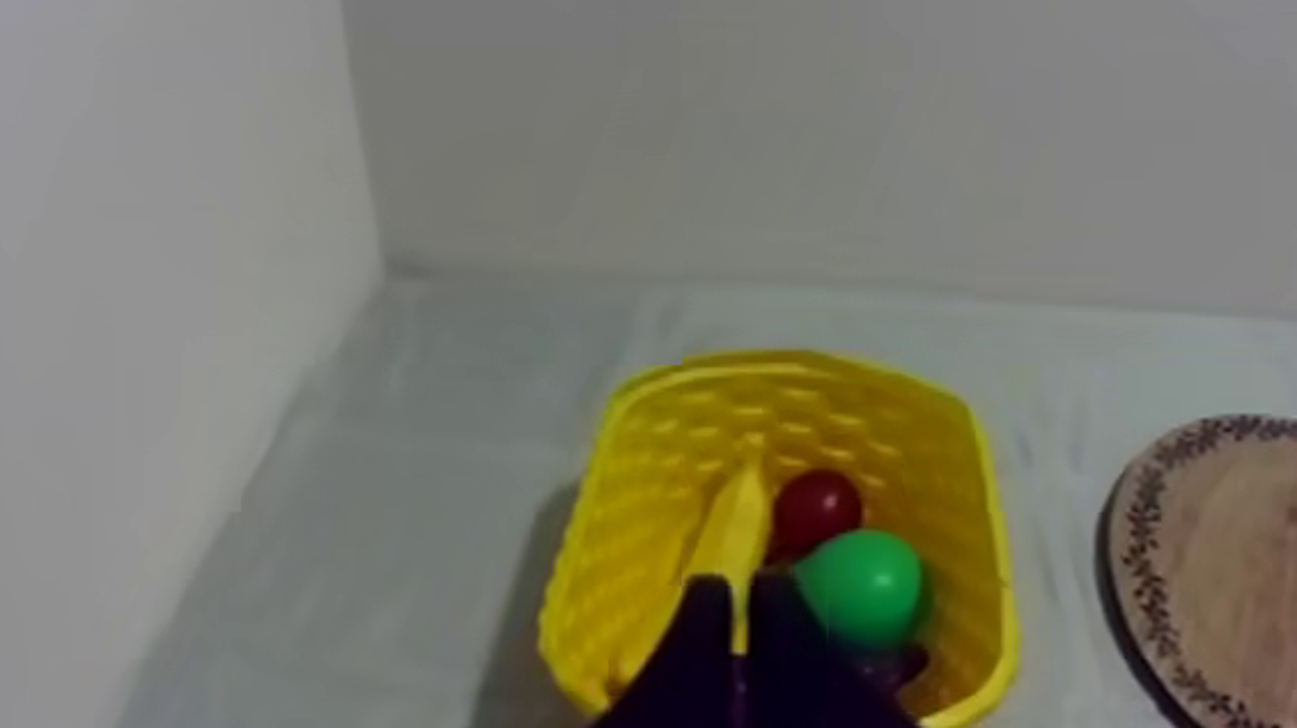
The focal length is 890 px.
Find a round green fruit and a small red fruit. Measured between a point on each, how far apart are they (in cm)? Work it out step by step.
Round green fruit: pixel (866, 589), depth ≈ 38.7 cm
Small red fruit: pixel (818, 508), depth ≈ 45.3 cm
Difference across the image ≈ 3.0 cm
Depth difference = 45.3 − 38.7 = 6.6 cm
Total distance = √(difference across the image² + depth difference²) = √(3.0² + 6.6²) = 7.2 cm
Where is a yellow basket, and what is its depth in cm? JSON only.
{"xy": [639, 419], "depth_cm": 43.6}
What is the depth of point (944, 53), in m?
0.60
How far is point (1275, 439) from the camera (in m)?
0.53
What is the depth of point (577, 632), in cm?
34.6
